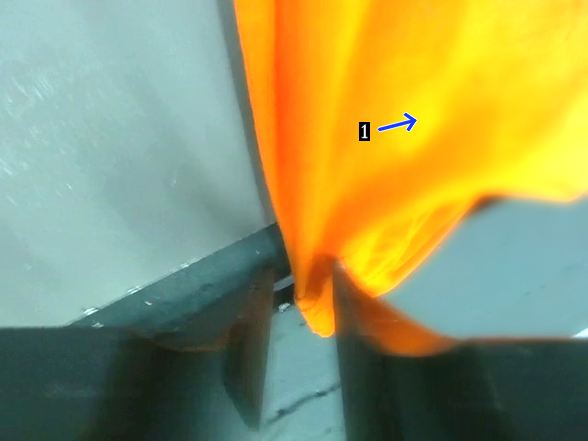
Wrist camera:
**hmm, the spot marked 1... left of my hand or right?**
Right.

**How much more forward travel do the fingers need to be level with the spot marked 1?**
1.0 inches.

